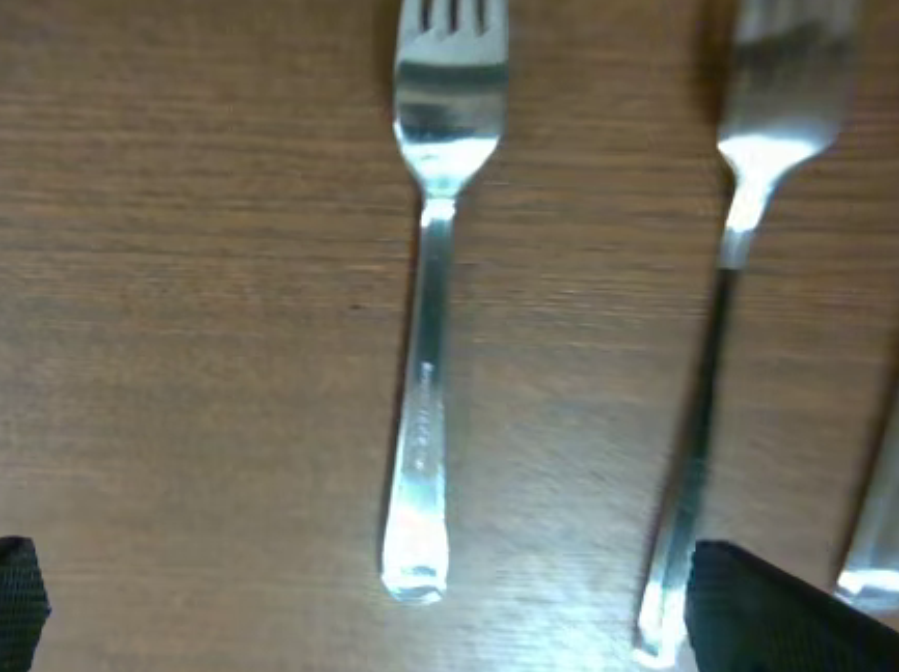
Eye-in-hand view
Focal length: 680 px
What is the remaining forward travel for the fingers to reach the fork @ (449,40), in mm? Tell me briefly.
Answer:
Around 108 mm to go.
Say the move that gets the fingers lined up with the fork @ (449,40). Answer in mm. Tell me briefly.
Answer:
Roughly 22 mm right and 66 mm up.
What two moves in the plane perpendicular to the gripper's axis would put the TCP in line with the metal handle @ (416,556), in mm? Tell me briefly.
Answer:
Move 17 mm right and 76 mm down.
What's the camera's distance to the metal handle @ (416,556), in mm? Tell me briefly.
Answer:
Estimated at 202 mm.
